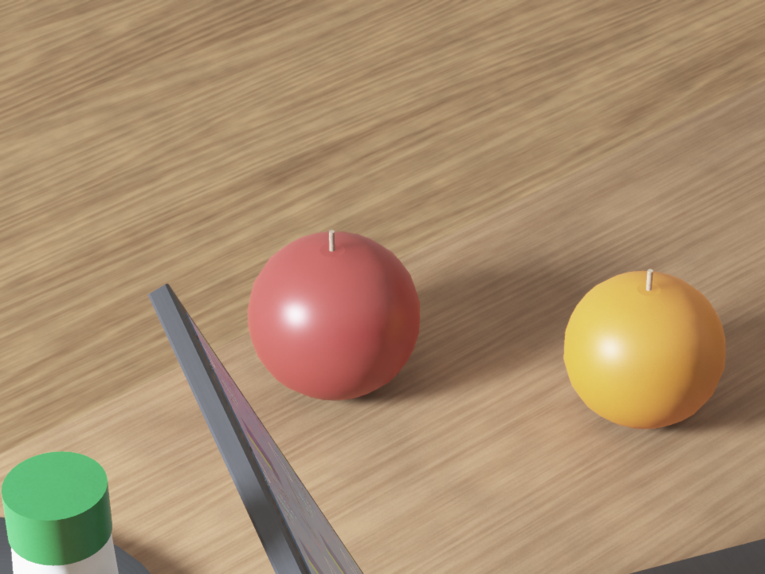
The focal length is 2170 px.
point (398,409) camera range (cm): 101.1
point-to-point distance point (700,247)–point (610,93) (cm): 176.9
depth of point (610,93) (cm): 286.5
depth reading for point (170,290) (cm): 73.9
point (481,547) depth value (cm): 93.3
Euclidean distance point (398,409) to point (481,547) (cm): 10.2
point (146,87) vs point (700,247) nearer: point (700,247)
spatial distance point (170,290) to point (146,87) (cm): 218.3
